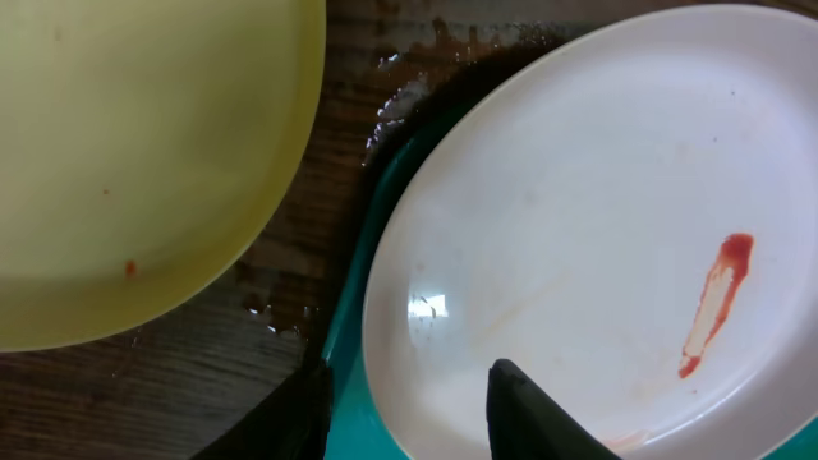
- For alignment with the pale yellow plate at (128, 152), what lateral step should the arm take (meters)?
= left 0.085
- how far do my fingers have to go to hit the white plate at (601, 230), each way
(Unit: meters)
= right 0.065, up 0.011, forward 0.056
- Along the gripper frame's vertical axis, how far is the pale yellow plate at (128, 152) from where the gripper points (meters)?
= up 0.039
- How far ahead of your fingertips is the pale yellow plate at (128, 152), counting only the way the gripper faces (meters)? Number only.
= 0.052
